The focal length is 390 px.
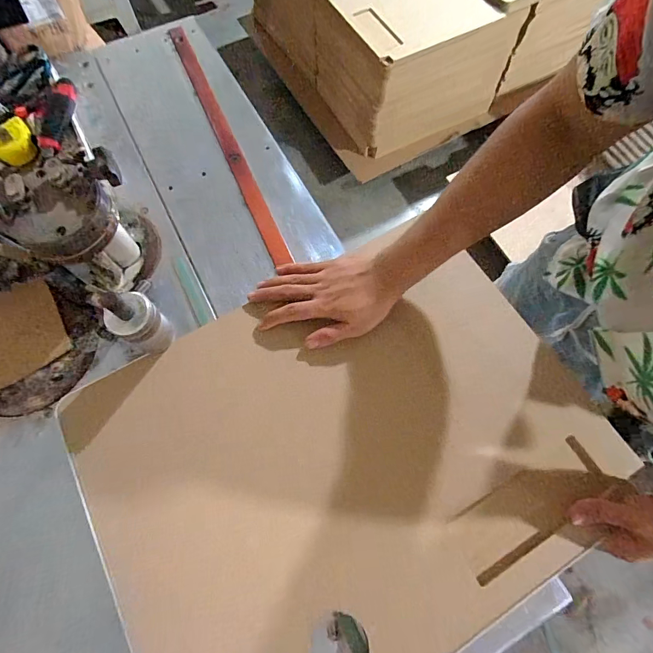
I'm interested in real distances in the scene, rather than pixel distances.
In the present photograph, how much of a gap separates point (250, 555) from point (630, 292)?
0.503 m

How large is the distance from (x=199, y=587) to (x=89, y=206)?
0.451m

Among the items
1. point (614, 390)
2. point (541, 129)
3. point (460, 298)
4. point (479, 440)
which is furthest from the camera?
point (460, 298)

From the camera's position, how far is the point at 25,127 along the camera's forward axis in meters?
0.593

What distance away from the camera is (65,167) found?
438 millimetres

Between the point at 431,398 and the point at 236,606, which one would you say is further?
the point at 431,398

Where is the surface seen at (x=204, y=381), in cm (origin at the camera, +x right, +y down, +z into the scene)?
(-16.7, 7.3, 52.3)

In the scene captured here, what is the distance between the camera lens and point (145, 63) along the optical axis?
67.5 cm

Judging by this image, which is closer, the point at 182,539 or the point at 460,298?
the point at 182,539

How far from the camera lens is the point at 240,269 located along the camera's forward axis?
58.4 centimetres

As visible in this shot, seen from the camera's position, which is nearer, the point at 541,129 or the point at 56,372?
the point at 541,129

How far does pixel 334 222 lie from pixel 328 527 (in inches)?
52.76

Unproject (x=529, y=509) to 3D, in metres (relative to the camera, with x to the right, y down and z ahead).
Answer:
(0.239, 0.215, 0.481)

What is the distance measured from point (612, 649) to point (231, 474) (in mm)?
1292

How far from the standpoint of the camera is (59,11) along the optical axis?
4.391ft

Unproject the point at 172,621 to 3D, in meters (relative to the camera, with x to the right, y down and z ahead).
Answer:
(-0.162, 0.306, 0.411)

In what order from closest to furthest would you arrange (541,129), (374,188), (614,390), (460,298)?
1. (541,129)
2. (614,390)
3. (460,298)
4. (374,188)

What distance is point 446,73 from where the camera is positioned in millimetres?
1320

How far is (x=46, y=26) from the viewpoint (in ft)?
4.279

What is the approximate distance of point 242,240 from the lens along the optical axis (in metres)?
0.601

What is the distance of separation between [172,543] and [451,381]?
391mm

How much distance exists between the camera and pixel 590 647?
113.5cm

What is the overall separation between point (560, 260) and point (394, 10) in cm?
136.5
